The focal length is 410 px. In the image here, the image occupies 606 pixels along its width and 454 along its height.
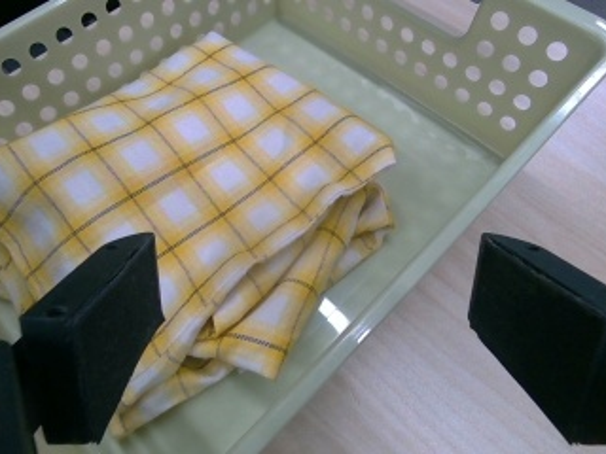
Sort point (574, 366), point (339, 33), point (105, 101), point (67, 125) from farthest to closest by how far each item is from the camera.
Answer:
point (339, 33) → point (105, 101) → point (67, 125) → point (574, 366)

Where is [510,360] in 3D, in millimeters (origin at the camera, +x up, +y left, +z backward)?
(-28, -44, -89)

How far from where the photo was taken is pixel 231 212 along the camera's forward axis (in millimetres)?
199

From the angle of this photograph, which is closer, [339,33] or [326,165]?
[326,165]

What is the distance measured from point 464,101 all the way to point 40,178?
0.750 ft

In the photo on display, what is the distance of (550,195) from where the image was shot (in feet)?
0.790

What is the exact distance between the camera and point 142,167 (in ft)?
0.617

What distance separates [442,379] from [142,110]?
19.7 centimetres

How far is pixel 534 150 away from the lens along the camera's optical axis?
0.501ft

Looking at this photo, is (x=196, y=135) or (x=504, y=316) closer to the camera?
(x=504, y=316)

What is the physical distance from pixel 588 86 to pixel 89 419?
0.199 metres

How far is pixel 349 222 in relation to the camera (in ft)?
0.671

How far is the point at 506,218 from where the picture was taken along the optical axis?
23.4cm

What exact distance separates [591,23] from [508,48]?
3.4 cm

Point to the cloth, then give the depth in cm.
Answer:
(161, 178), 19.1 cm

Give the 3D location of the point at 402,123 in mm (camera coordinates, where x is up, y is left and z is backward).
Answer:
(64, -61, -261)

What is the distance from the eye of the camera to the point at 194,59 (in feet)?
0.773

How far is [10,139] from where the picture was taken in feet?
0.688
